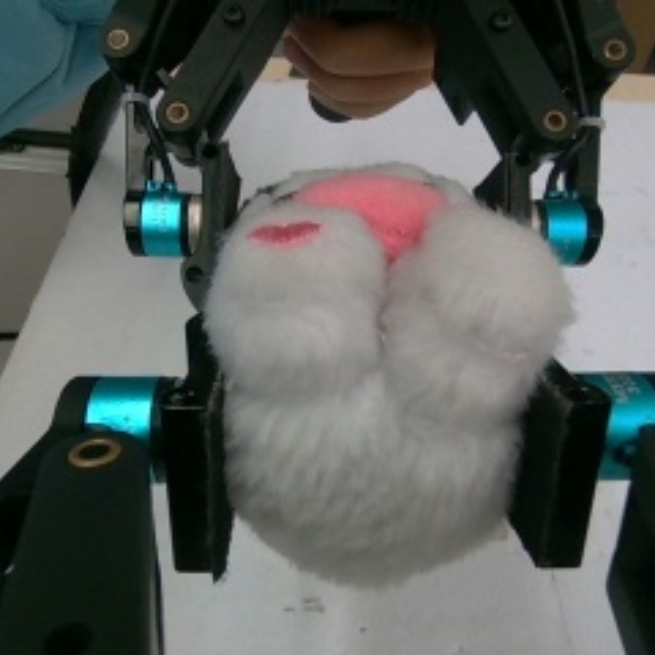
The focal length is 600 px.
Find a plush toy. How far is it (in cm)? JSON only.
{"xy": [388, 307], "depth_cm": 8.4}
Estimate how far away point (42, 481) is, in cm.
6.4
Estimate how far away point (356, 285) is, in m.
0.080
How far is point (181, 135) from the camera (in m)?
0.137
